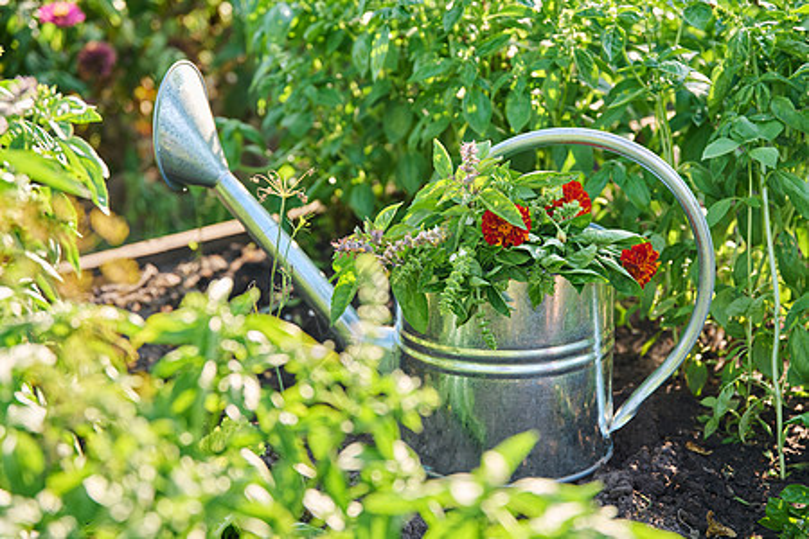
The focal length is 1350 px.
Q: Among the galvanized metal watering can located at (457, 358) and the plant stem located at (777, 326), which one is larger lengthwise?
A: The galvanized metal watering can
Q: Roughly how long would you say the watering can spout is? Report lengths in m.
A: Approximately 0.36 meters
